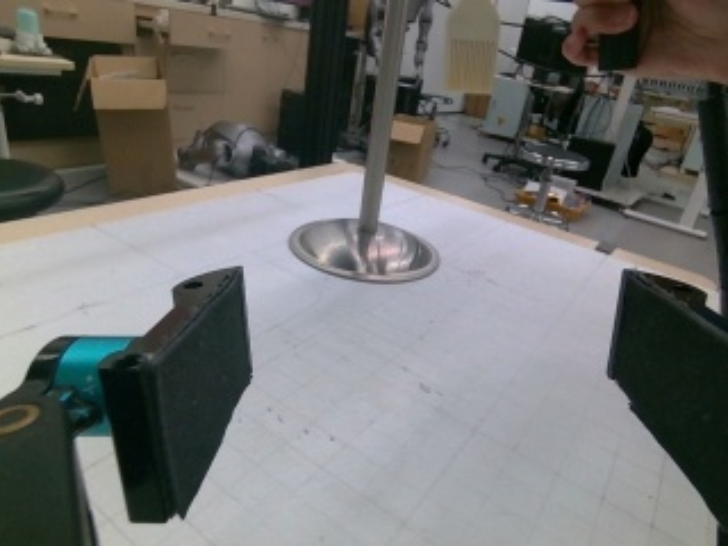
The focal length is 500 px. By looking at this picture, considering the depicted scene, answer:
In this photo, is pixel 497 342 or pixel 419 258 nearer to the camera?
pixel 497 342

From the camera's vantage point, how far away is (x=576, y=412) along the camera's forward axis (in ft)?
1.00

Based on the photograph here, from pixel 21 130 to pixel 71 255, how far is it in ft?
7.50

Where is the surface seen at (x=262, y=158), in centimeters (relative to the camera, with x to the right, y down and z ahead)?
(-51.6, -58.8, 255.0)

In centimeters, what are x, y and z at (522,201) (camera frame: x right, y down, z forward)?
(90.5, -40.9, 279.0)

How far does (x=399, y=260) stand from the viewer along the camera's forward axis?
18.46 inches

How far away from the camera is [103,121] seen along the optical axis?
2042mm

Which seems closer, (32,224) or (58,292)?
(58,292)

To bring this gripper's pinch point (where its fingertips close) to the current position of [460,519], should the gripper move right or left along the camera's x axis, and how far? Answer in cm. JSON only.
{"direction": "right", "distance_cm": 3.1}

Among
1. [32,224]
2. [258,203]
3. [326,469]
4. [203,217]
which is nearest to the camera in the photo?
[326,469]

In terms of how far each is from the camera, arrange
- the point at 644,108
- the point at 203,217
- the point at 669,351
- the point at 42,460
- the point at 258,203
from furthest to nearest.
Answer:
the point at 644,108 → the point at 258,203 → the point at 203,217 → the point at 669,351 → the point at 42,460

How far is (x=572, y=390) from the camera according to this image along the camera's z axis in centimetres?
32.6

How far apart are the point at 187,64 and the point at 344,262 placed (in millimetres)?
2675

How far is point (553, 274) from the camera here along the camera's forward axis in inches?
19.78

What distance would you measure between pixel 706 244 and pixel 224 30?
303.4 cm

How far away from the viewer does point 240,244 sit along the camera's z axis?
1.522 ft

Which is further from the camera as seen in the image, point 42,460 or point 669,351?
point 669,351

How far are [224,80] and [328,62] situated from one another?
1435 millimetres

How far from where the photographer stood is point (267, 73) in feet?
10.35

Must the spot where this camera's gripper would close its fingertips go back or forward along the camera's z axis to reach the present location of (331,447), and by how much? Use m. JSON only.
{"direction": "forward", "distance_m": 0.142}

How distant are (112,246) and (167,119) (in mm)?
1932

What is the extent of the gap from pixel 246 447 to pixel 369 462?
62mm

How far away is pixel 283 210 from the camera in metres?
0.56

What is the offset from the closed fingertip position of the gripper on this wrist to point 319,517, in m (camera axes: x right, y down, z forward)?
(-0.033, 0.100, 0.105)

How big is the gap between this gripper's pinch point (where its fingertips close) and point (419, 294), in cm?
31.0

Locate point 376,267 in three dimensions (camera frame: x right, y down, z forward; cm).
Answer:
(1.2, -0.5, 45.0)

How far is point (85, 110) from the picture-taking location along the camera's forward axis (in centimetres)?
237.2
